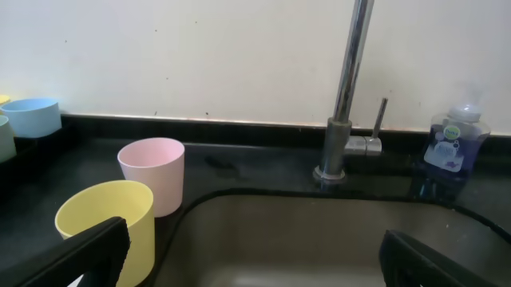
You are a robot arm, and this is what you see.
**Which object has the larger distance to the gripper's fingertips, the yellow cup at pixel (120, 198) or the pink cup at pixel (152, 158)?
[A] the pink cup
[B] the yellow cup**
A

**Versus the faucet, is the yellow cup at pixel (120, 198) closer or farther in camera depth?
[A] farther
[B] closer**
B

**Quick question: if the gripper goes left, does it move toward the faucet?
[A] No
[B] Yes**
A

